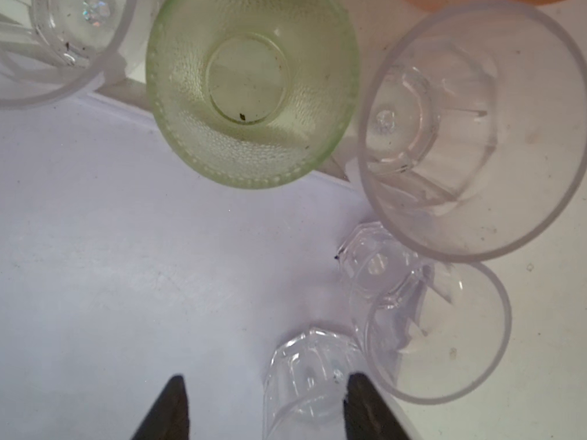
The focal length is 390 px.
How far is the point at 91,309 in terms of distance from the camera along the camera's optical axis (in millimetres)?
228

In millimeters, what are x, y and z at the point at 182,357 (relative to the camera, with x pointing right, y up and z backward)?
(-69, -78, -245)

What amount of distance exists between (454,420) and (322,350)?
0.109 m

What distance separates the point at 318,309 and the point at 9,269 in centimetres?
18.1

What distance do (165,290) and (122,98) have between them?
106mm

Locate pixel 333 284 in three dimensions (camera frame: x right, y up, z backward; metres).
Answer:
(0.023, -0.036, -0.247)

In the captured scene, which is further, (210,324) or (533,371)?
(533,371)

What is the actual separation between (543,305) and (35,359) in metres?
0.320

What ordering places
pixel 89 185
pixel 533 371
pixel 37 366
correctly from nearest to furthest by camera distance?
pixel 89 185, pixel 37 366, pixel 533 371

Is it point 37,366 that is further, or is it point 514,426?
point 514,426

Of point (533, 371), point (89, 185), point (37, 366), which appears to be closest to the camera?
point (89, 185)

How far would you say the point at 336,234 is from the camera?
236 mm

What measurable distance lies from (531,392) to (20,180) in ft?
1.143

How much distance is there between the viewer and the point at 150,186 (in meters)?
0.213

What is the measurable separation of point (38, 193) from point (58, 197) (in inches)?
0.42

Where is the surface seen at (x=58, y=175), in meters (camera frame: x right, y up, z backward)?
(-0.129, 0.023, -0.204)

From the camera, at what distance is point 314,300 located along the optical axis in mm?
248

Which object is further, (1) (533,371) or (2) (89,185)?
(1) (533,371)

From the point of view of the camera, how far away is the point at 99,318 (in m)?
0.230

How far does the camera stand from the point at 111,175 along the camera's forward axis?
0.683 ft

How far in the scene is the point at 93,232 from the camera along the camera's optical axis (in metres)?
0.215

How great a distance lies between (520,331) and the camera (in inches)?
10.87

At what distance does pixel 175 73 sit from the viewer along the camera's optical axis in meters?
0.134
